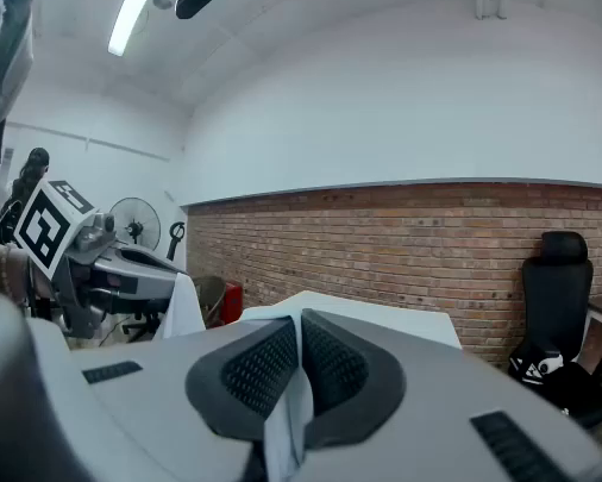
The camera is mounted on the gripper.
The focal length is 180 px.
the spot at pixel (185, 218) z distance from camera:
258 cm
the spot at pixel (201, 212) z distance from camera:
230 cm
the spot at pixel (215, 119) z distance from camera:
193 cm
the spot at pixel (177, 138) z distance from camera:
235 cm
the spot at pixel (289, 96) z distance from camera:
128 cm
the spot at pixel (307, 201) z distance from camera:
138 cm
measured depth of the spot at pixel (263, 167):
144 cm
